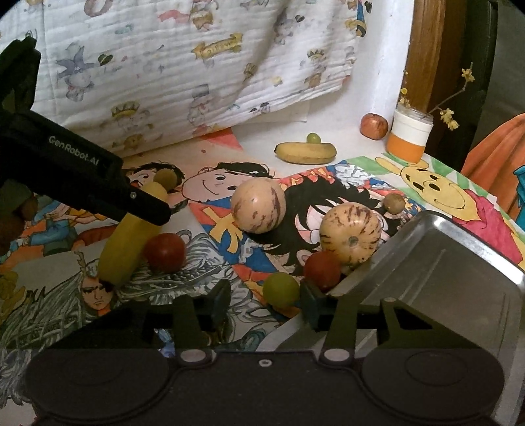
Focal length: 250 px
**Relative to the short banana, is the metal tray @ (x=442, y=262) closer to or farther from the camera?
(a) farther
(b) closer**
(b) closer

**With respect to the orange-and-white jar, is the short banana on the right or the left as seen in the photo?
(a) right
(b) left**
(b) left

**The orange-and-white jar stays put; if you carried the green grape there, would you move it right or left across the image?
(a) right
(b) left**
(a) right

**Tell me whether the red fruit @ (x=374, y=126) has to head closer to the camera or farther from the camera to reach the metal tray @ (x=442, y=262).
(a) closer
(b) farther**
(a) closer

